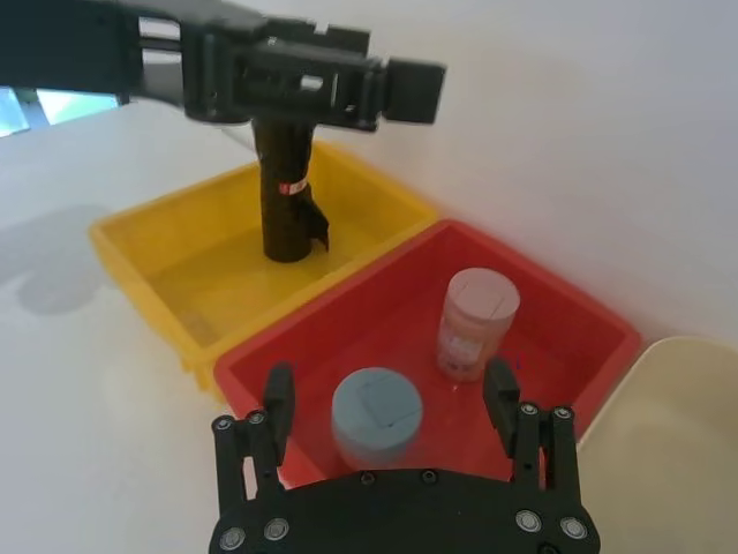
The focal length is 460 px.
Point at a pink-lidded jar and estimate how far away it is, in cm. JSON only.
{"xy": [482, 299], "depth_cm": 31.3}
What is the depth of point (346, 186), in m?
0.467
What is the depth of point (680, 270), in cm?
31.2
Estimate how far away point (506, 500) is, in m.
0.106
